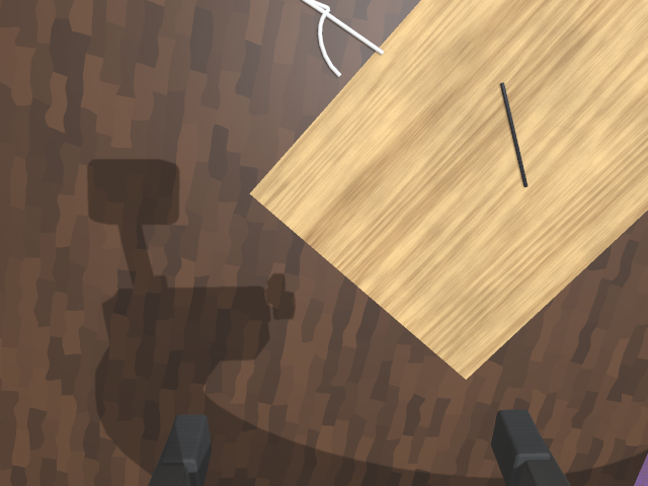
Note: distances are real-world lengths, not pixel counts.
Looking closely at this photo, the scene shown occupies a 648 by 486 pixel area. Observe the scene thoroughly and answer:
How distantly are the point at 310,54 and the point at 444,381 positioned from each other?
287 millimetres

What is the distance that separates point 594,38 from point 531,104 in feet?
0.203

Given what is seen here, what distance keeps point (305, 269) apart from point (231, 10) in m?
0.194

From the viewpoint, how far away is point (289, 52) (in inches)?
14.25

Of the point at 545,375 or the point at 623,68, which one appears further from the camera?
the point at 545,375

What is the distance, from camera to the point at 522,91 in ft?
1.240

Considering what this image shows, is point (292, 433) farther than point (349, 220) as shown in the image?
Yes

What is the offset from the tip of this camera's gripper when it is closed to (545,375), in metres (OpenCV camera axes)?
(0.184, 0.065, 0.311)

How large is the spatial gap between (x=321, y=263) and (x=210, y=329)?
0.346ft

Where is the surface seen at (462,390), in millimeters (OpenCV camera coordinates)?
(119, 127, 445)

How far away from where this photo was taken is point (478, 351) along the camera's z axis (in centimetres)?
43.5

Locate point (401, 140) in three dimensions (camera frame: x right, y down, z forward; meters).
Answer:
(0.058, -0.076, 0.383)

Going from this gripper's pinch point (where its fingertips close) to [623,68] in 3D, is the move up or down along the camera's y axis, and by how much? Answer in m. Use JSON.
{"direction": "up", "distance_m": 0.177}

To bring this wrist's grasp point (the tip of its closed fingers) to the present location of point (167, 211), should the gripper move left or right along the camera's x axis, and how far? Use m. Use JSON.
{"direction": "left", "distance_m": 0.125}

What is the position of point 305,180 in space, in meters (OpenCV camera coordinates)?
(-0.014, -0.047, 0.387)

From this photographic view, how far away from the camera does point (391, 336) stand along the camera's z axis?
16.83 inches

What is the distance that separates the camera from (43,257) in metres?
0.393

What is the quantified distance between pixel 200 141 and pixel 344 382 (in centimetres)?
22.8

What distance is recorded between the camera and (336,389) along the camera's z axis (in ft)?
1.438

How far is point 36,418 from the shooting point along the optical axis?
1.412 feet

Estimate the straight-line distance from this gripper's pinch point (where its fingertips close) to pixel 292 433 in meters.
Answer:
0.336

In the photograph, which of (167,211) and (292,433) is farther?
(292,433)

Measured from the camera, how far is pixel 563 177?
0.398 meters

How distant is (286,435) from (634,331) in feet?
1.021

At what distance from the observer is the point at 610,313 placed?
432mm
